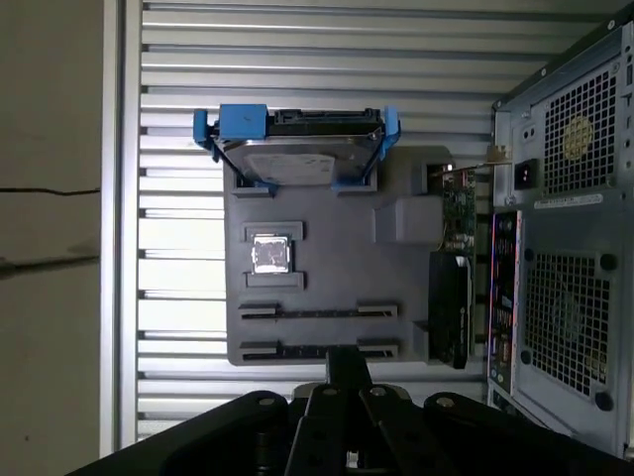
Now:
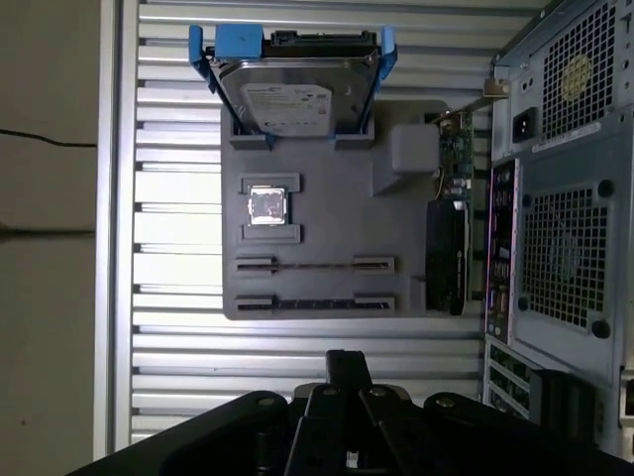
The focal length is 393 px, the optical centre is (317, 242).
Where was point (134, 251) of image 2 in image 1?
[138, 298]
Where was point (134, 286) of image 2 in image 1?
[138, 332]
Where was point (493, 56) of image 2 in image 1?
[494, 101]
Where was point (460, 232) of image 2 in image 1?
[462, 289]
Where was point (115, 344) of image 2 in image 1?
[120, 390]
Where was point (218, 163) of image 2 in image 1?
[221, 209]
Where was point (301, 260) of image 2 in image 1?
[305, 306]
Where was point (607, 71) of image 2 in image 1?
[608, 140]
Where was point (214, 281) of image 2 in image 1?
[218, 326]
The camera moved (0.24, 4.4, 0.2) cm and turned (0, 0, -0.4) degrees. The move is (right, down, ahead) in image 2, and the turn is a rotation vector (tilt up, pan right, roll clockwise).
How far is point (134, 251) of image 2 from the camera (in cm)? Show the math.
Same point in image 1: (138, 298)
Lens distortion: small
With the camera's turn undone = (138, 298) rotated by (0, 0, 0.4) degrees = (138, 297)
Disparity in y = 297 - 251 = 46 px
Pixels from centre = 297 - 242 = 55 px
Depth = (focal length * move down - pixels from centre * move ahead) / disparity = (393 * 4.4 - 55 * 0.2) / 46 = (1729.2 - 11) / 46 = 1718.2 / 46 = 37.4 cm
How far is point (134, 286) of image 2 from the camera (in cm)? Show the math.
Same point in image 1: (138, 332)
Lens distortion: small
With the camera's turn undone = (138, 332) rotated by (0, 0, 0.4) degrees = (137, 331)
Disparity in y = 331 - 286 = 45 px
Pixels from centre = 331 - 242 = 89 px
Depth = (focal length * move down - pixels from centre * move ahead) / disparity = (393 * 4.4 - 89 * 0.2) / 45 = (1729.2 - 17.8) / 45 = 1711.4 / 45 = 38.0 cm
